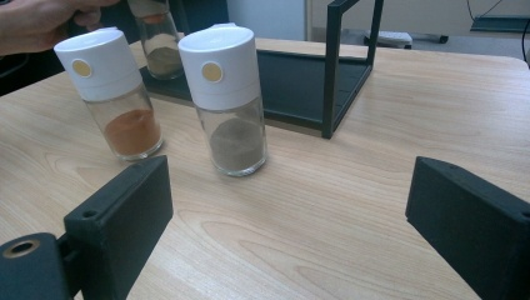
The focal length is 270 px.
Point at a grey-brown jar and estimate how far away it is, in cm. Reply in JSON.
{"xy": [228, 99], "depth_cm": 21.6}
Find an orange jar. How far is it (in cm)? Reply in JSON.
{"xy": [118, 99], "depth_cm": 26.0}
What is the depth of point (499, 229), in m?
0.065
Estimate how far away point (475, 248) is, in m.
0.072
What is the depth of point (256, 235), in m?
0.221
